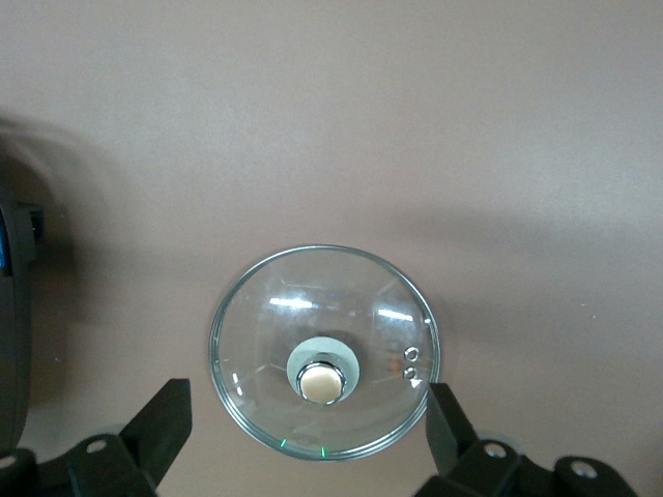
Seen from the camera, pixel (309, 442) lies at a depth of 44 centimetres.
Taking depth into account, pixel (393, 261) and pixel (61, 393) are 39 centimetres apart.
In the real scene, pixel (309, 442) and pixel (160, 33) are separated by 44 centimetres, point to point.
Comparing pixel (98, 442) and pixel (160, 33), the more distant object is pixel (160, 33).
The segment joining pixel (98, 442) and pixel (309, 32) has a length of 37 centimetres.
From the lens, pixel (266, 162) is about 39 centimetres away.
